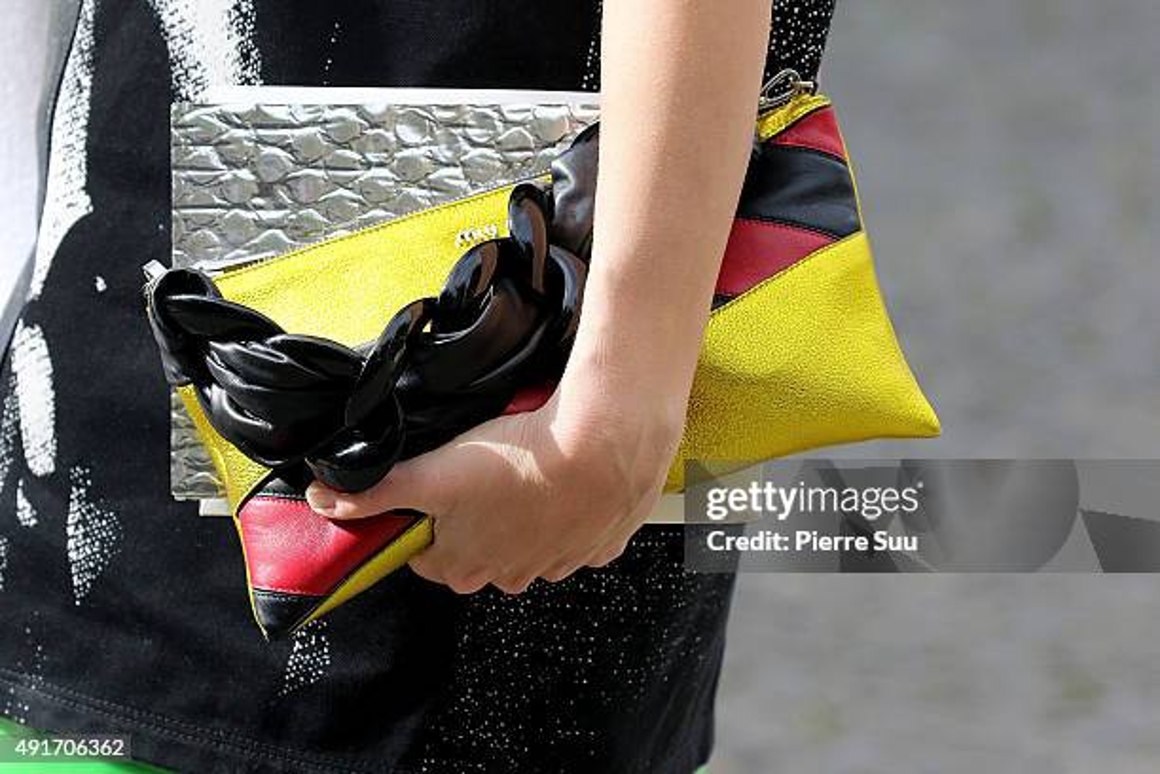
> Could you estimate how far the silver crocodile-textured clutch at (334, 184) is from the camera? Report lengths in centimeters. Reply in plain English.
The camera sees the silver crocodile-textured clutch at (334, 184) at a depth of 114 centimeters.
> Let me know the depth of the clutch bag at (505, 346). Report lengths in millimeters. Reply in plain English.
Relative to the camera, the clutch bag at (505, 346) sits at a depth of 1079 millimeters.
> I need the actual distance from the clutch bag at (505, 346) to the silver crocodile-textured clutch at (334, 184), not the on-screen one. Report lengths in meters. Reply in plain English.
The estimated distance from the silver crocodile-textured clutch at (334, 184) to the clutch bag at (505, 346) is 0.12 meters.
